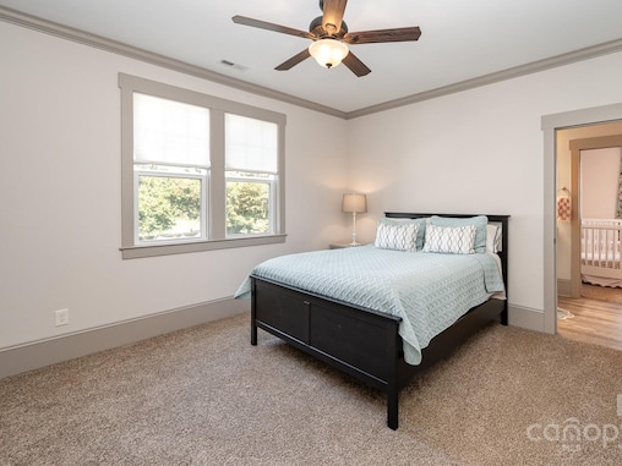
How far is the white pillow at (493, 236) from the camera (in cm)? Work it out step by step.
Edges: (494, 222), (493, 253)
Physical size ~ 33.6 cm
Size in the image = sqrt((494 - 493)**2 + (253 - 222)**2) = 31 px
Focal length ~ 330 px
Depth = focal length * physical size / size in the image = 330 * 33.6 / 31 = 357.7 cm
